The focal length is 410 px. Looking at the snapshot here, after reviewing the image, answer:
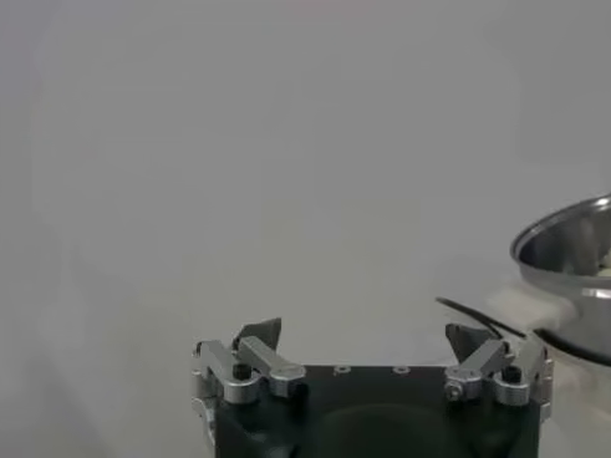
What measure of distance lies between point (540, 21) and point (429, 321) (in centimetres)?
50.2

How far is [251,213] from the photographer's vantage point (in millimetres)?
622

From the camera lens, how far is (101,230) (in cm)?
61.8

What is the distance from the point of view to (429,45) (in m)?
0.608

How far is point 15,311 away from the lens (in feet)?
2.064

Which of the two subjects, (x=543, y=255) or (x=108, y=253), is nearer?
(x=543, y=255)

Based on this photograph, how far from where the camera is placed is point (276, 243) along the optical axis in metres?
0.628

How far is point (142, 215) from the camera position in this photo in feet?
2.027

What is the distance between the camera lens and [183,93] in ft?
1.978

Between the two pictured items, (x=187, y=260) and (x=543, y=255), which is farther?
(x=187, y=260)

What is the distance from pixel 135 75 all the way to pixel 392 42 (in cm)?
37.4

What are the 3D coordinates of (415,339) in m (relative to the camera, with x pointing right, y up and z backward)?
(0.180, -0.180, -0.655)

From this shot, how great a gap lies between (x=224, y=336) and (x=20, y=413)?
0.324 meters

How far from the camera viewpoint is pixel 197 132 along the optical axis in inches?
23.94

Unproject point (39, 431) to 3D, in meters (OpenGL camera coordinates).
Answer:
(-0.403, -0.308, -0.652)

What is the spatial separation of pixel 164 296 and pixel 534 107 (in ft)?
2.111

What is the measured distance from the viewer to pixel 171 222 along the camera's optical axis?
62.0 centimetres

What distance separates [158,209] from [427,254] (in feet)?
1.356

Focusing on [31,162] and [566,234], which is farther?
[31,162]

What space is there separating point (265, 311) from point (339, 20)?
449 mm

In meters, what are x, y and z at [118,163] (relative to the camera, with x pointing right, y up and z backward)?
(-0.264, 0.093, -0.609)
